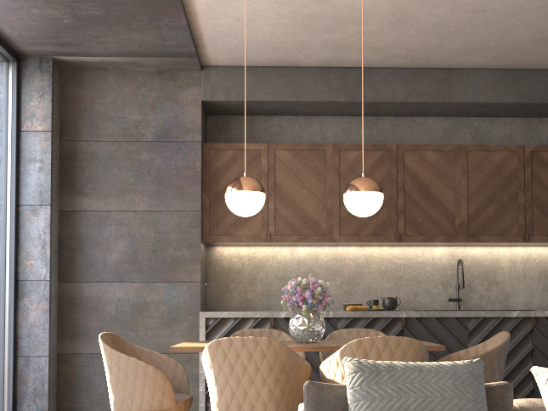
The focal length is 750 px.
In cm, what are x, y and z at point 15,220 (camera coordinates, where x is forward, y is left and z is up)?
(602, 204, -12)

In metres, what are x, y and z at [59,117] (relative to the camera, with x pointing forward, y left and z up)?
(6.50, 1.81, 0.73)

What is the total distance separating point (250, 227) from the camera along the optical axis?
6.54m

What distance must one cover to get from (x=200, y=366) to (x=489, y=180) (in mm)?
2982

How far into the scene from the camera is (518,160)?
6.61m

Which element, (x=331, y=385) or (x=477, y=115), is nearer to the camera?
(x=331, y=385)

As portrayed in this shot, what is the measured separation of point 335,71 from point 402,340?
3.55 meters

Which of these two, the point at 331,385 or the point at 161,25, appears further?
the point at 161,25

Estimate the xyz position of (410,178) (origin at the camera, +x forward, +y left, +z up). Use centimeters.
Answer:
(660, -120, 23)

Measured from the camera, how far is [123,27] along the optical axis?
562cm

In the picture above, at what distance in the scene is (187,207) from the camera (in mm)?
6419

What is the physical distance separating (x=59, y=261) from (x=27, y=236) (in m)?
0.41

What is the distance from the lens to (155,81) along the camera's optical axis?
6.57m

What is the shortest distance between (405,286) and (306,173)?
1.39 meters

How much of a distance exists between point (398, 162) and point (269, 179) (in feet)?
3.75

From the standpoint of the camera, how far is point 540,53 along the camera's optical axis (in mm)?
6196

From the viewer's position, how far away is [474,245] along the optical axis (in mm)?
6844

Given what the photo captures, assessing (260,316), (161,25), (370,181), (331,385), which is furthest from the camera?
(260,316)

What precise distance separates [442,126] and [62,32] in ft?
11.2

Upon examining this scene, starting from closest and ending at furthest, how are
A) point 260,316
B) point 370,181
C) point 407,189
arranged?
point 370,181 → point 260,316 → point 407,189

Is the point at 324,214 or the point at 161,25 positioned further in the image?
the point at 324,214

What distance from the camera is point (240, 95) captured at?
258 inches

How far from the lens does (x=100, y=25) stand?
5590 mm
